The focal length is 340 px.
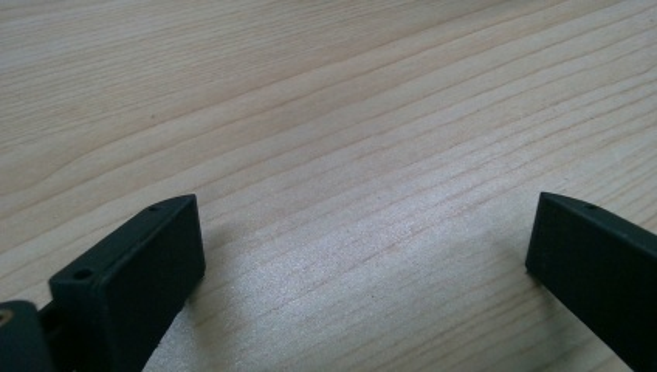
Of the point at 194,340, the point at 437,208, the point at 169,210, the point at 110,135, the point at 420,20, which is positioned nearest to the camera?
the point at 169,210

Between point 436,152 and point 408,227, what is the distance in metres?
0.039

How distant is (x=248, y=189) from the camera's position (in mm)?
144

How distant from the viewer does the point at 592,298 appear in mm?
79

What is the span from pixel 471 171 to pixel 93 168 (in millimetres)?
168

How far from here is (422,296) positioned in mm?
123

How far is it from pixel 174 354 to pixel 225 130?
0.310ft

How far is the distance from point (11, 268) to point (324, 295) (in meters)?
0.122

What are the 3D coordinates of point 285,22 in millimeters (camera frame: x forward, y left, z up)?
(193, 25, 94)

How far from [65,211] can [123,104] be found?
0.192 ft

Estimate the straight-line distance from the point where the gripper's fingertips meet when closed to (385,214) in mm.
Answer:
28

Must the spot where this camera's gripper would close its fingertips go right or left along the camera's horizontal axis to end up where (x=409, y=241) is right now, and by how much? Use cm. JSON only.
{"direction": "right", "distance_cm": 2.2}

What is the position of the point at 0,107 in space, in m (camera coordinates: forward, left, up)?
(0.169, 0.166, 0.040)

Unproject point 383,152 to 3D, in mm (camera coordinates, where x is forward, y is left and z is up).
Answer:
(151, -24, 15)

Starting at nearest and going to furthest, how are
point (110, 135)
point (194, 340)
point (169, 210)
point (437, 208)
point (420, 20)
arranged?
point (169, 210) → point (194, 340) → point (437, 208) → point (110, 135) → point (420, 20)

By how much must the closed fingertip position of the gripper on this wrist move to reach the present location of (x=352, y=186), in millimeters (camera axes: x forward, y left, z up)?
(30, -1, 7)

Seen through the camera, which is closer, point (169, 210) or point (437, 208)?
point (169, 210)

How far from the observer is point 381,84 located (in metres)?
0.170

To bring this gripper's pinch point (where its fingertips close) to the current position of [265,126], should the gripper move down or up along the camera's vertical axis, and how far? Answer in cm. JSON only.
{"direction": "up", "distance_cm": 3.6}

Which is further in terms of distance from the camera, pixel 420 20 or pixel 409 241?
pixel 420 20

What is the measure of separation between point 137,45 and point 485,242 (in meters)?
0.205

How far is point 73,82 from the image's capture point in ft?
0.574

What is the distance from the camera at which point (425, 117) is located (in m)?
0.160

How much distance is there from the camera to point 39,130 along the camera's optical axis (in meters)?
0.161

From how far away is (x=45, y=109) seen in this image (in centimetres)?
16.8

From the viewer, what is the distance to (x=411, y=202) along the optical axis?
0.140m
